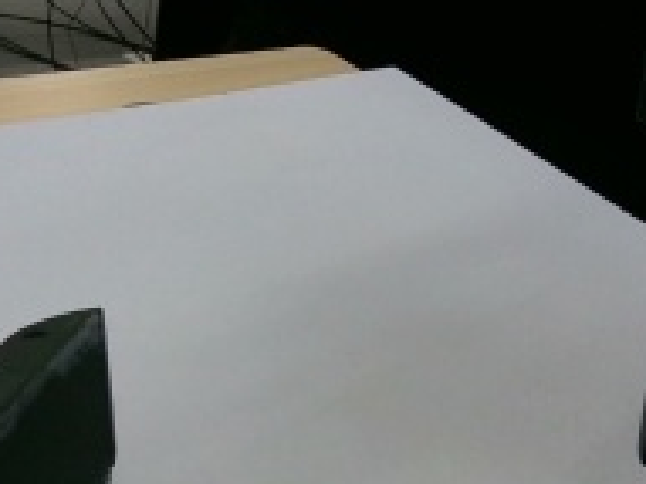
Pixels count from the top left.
[request] I want to know how far the spot at pixel (370,269) is from the camera.
[A] 15.3 centimetres [B] 42.7 centimetres [C] 9.1 centimetres [D] 25.5 centimetres
[reply] [B] 42.7 centimetres
[request] What distance is there between the spot at pixel (424,384) and the spot at pixel (370,269)?
[A] 18.8 centimetres [B] 9.0 centimetres
[reply] [B] 9.0 centimetres
[request] If I drew a straight line from the spot at pixel (444,235) to the spot at pixel (573,275), how long would it be?
[A] 5.3 centimetres [B] 3.3 centimetres [C] 8.7 centimetres
[reply] [C] 8.7 centimetres
